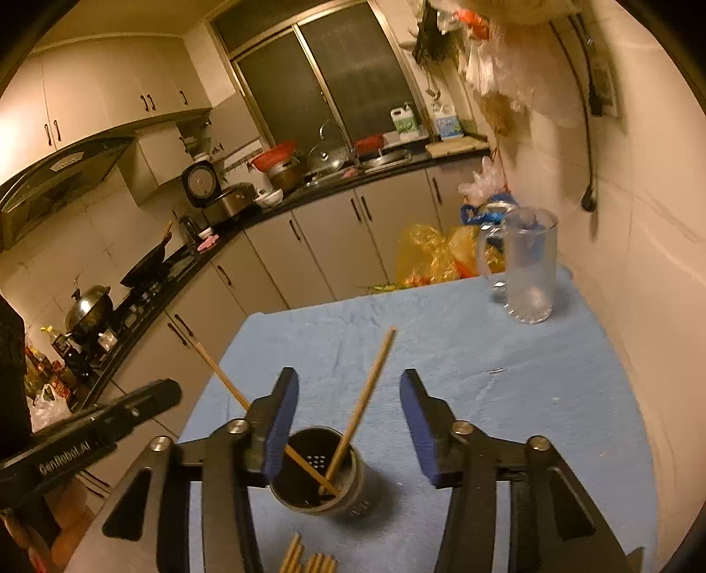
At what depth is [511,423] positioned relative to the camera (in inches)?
9.27

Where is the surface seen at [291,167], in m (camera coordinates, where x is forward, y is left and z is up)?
(1.541, 0.361, 0.873)

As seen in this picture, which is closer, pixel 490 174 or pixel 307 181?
pixel 490 174

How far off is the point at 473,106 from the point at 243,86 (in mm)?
1564

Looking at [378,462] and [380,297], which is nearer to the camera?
[378,462]

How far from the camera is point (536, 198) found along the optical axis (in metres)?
0.665

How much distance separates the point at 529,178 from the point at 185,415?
157.7cm

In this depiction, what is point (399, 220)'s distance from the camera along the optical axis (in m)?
1.303

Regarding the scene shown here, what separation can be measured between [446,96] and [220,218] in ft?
5.047

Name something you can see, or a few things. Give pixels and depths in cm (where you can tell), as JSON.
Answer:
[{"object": "cup", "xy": [297, 486], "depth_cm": 19.9}, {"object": "clear glass mug", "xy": [527, 264]}]

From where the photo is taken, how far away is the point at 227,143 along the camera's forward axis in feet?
5.295

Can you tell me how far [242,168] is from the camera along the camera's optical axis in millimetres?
1737

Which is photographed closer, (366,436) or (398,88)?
(366,436)

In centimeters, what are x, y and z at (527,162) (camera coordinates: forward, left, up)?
(63.6, -57.3, 45.4)

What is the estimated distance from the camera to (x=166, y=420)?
0.832 metres

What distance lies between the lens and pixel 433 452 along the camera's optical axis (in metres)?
0.064

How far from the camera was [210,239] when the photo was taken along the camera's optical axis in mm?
1376

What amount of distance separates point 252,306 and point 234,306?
14.9 centimetres
